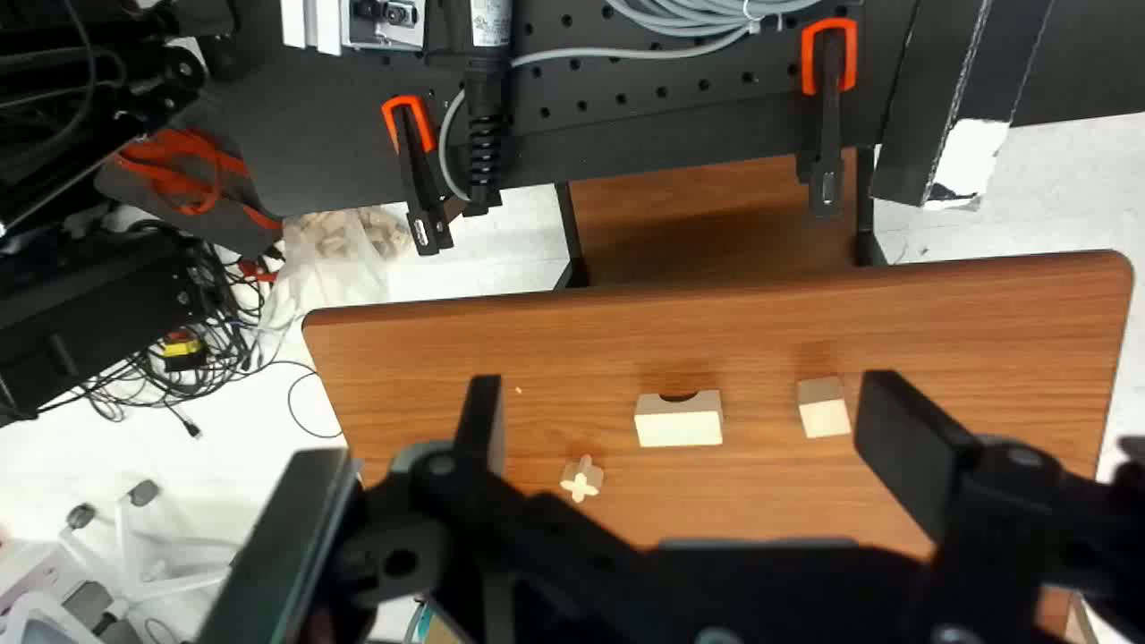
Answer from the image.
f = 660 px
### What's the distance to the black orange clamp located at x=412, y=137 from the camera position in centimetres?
about 45.2 cm

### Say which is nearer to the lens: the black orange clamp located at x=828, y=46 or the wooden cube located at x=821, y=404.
the black orange clamp

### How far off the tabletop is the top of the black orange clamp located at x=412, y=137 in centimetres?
about 3.1 cm

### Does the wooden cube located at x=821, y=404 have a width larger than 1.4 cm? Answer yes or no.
yes

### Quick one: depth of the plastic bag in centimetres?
about 134.2 cm

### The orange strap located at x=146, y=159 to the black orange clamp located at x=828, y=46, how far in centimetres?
about 117.0 cm

